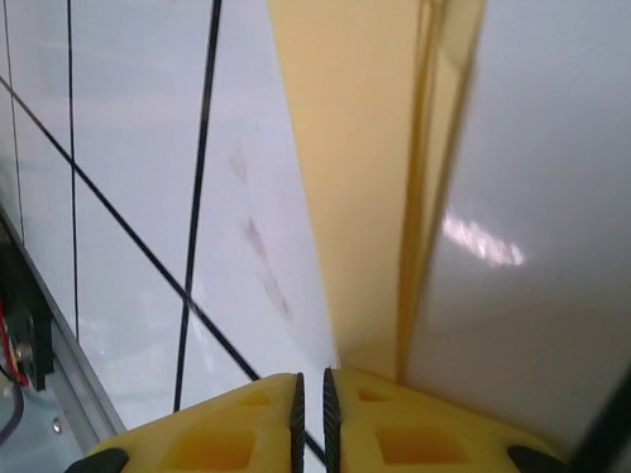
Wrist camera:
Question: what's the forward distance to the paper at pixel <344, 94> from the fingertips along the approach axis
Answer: about 1.2 centimetres

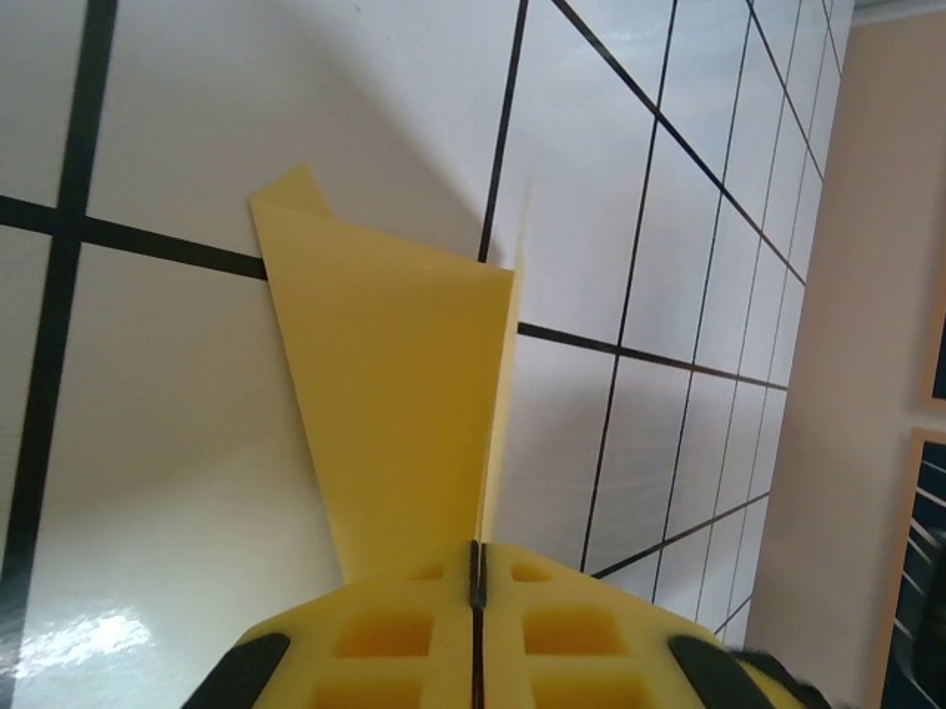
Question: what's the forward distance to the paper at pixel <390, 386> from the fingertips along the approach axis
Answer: about 5.4 centimetres

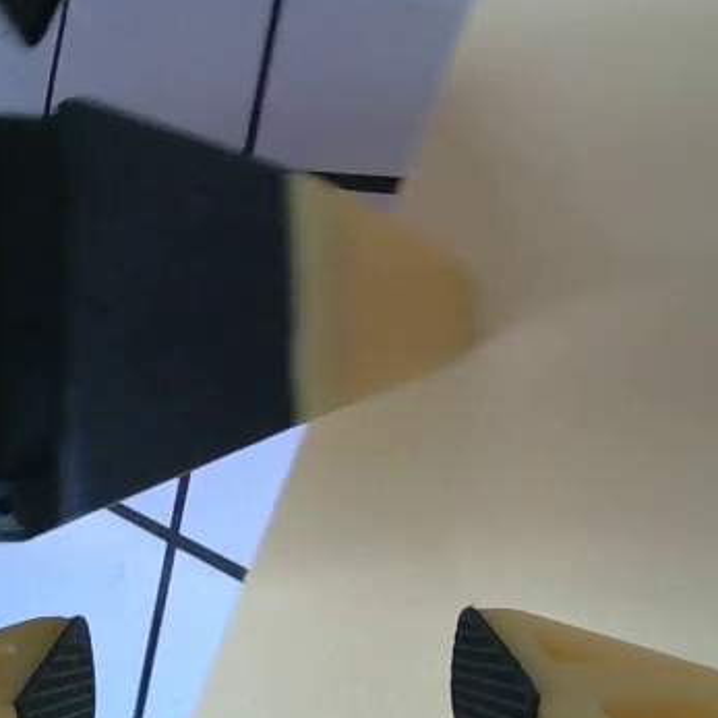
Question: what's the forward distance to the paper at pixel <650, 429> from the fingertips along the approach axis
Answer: about 5.6 centimetres

